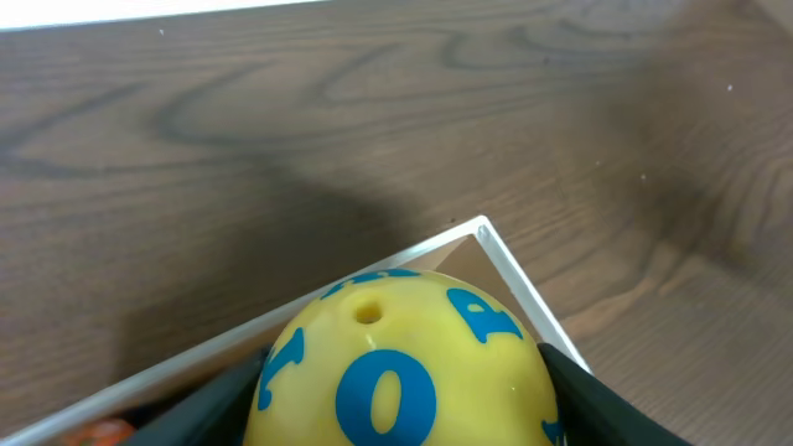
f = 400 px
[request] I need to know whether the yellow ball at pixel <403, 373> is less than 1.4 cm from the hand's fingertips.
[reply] no
